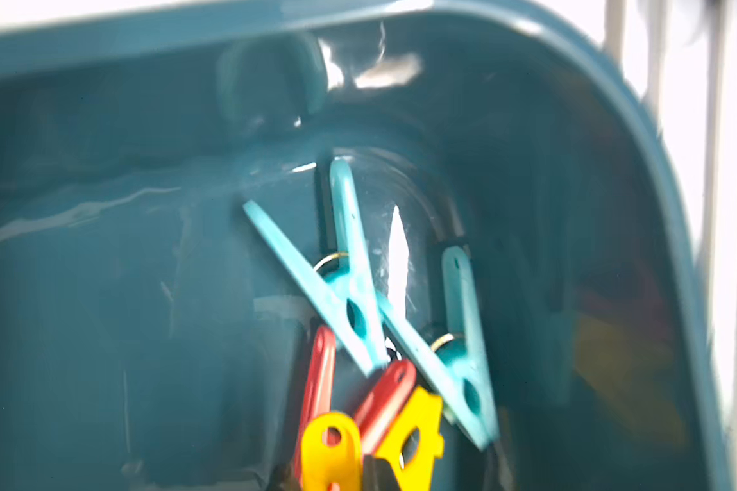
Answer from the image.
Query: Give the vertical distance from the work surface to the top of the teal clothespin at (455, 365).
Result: Approximately 1.6 cm.
